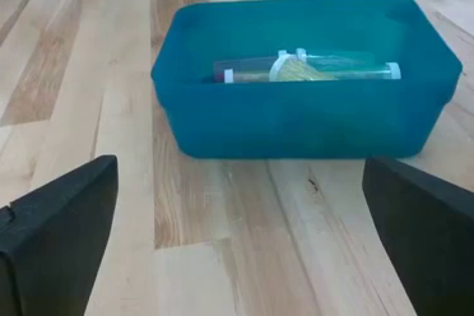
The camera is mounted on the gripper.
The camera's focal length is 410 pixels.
Query: Sideways distance, fingertips to the teal basket at 361,117?
A) 85 mm to the right B) 85 mm to the left
Result: A
Query: Could you estimate how far the teal basket at 361,117 is from the camera?
A) 121 mm B) 59 mm C) 249 mm
Result: C
